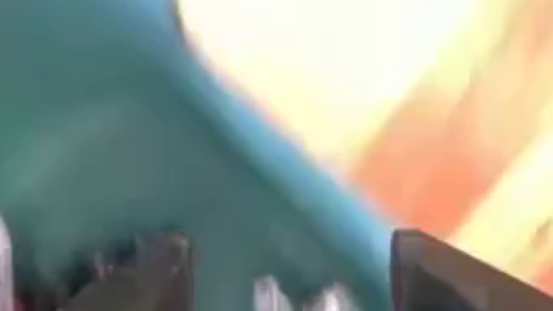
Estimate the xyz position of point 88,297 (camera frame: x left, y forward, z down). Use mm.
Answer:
(22, 79, 17)

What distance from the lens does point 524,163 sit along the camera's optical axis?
202mm

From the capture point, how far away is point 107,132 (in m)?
0.19

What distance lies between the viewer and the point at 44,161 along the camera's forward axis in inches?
7.42

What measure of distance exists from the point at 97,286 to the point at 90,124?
4.53 inches

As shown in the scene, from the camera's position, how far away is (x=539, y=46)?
0.672ft

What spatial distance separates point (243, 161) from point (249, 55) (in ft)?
0.10

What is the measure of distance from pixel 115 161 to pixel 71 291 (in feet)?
0.12

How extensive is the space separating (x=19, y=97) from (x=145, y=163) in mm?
40

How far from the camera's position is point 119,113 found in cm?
19.1

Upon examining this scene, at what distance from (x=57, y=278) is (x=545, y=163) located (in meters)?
0.14

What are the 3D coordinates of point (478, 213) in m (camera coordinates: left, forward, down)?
(-0.058, 0.200, 0.017)

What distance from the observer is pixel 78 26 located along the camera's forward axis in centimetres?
19.0

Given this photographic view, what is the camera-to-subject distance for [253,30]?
198 mm

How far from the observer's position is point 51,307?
7.31 inches

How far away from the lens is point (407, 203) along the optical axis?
198 millimetres

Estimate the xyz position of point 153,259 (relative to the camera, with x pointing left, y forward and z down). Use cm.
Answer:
(1.7, 9.3, 1.4)
